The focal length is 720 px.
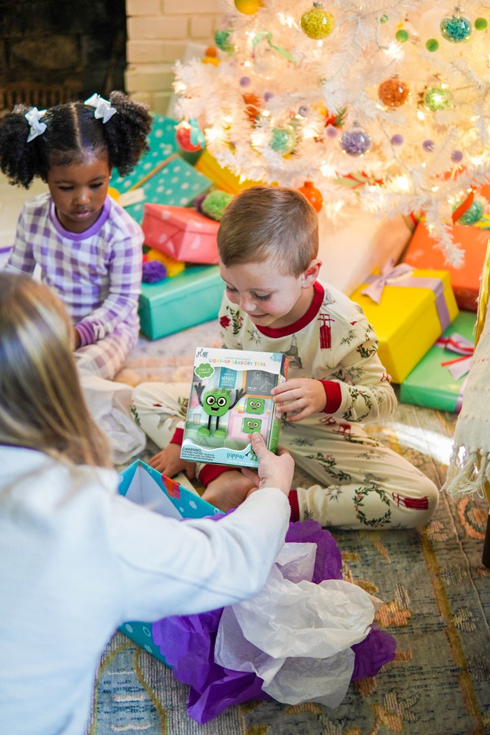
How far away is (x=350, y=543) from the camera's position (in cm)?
136

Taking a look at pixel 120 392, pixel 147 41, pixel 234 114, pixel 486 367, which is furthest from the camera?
pixel 147 41

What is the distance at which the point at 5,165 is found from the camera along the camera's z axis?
5.60ft

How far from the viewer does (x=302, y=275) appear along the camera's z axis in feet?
4.14

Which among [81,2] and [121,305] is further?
[81,2]

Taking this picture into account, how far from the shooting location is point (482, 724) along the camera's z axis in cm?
105

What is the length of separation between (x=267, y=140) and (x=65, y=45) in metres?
1.39

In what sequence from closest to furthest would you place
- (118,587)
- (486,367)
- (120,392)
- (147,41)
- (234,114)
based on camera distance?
(118,587) → (486,367) → (120,392) → (234,114) → (147,41)

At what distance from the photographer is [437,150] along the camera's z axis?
1.73 meters

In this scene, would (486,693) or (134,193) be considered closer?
(486,693)

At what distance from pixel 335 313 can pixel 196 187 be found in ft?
3.28

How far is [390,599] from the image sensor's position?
4.10 feet

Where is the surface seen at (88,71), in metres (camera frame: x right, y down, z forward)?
(-0.62, -1.16, 2.83)

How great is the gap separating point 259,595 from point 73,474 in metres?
0.44

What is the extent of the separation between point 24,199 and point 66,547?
222cm

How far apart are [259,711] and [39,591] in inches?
21.0

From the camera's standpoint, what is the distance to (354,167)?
1.82m

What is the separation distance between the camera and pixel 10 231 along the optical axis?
7.96 feet

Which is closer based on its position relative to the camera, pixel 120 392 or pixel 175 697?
pixel 175 697

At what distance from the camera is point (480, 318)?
1.24 meters

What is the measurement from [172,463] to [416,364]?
0.69 m

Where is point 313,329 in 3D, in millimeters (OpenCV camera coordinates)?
(128, -72, 1353)

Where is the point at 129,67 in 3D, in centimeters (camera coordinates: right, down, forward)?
(-41, -107, 256)
